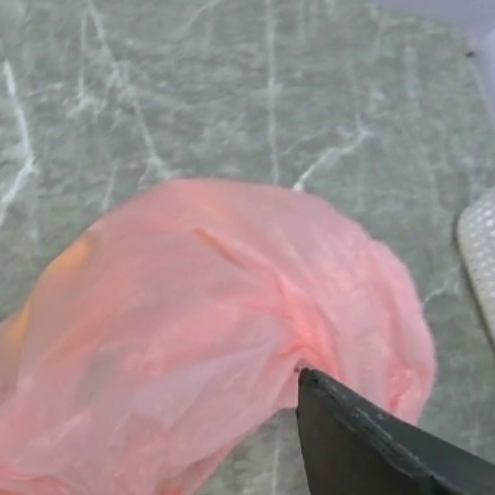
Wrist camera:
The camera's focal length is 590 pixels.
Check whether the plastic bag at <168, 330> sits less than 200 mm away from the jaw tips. yes
